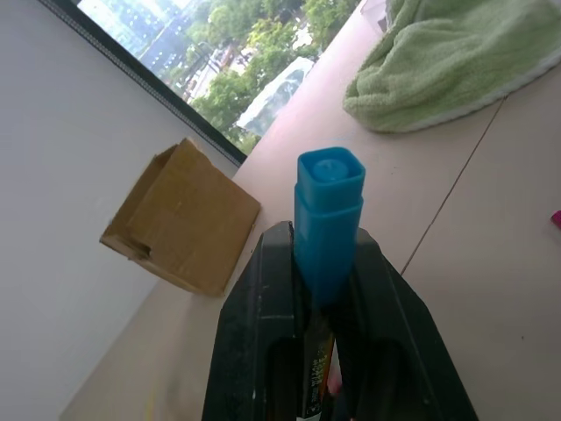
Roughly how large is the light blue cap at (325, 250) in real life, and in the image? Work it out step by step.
True size ≈ 3.2 cm
Endpoints: (322, 306), (332, 147)
Size in the image = √((332 − 322)² + (306 − 147)²) = 159 px
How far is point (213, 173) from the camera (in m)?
0.403
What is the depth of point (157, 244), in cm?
35.5
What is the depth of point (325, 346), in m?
0.077
